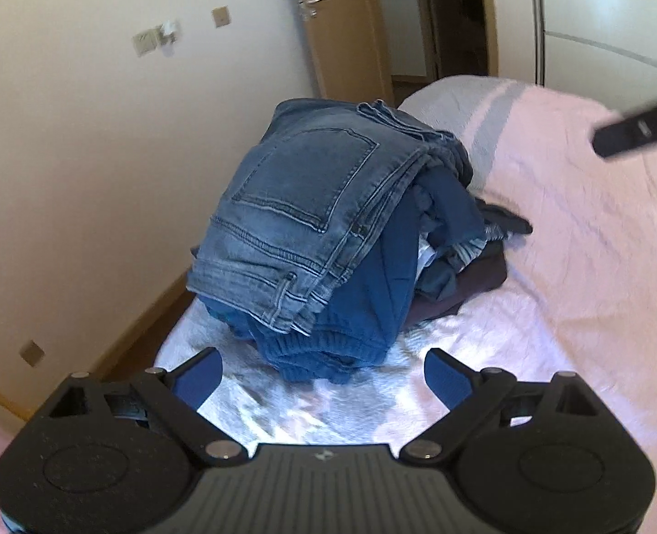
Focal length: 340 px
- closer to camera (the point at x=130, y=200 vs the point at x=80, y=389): the point at x=80, y=389
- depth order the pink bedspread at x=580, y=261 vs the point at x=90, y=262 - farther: the point at x=90, y=262
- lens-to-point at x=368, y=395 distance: 38.7 cm
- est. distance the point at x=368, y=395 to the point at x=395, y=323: 10.3 cm
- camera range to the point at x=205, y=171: 152.9 cm
